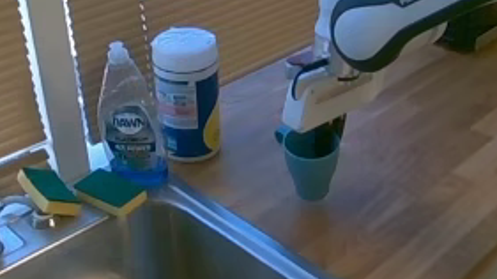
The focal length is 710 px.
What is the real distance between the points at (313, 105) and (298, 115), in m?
0.029
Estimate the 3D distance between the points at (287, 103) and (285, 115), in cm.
1.9
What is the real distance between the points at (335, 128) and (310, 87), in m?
0.126
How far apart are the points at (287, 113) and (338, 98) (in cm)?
8.8
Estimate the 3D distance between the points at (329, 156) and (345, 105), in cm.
8.9
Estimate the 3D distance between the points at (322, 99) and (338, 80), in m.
0.037
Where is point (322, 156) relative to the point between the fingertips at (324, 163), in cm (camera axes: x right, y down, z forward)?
-0.5, -1.2, -1.7
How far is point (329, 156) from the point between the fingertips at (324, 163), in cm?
2.2
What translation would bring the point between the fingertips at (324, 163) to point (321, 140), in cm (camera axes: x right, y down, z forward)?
-0.9, -3.7, -3.1
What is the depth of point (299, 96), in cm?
97.1
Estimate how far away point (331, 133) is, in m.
1.066
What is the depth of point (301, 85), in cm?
97.0
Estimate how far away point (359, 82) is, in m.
1.060
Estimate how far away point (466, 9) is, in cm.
77.5
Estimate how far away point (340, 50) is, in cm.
86.5
